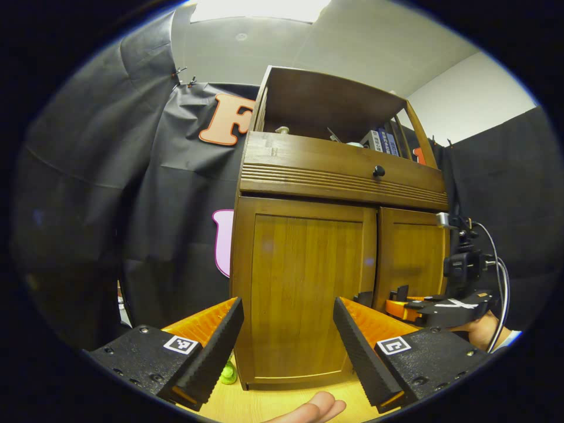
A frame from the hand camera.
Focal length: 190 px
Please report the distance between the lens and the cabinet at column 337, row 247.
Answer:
About 31.2 cm.
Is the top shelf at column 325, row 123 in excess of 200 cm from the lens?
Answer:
No.
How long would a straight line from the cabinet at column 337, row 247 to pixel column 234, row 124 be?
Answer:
Just about 71.0 cm.
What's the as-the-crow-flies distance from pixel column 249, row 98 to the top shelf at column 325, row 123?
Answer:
I get 38.5 cm.
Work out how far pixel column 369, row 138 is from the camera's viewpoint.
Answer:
The depth is 63.6 cm.
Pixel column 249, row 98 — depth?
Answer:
It's 74.2 cm away.
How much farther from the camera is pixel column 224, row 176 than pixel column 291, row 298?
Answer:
Around 41.9 cm deeper.
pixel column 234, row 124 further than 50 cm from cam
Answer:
Yes.
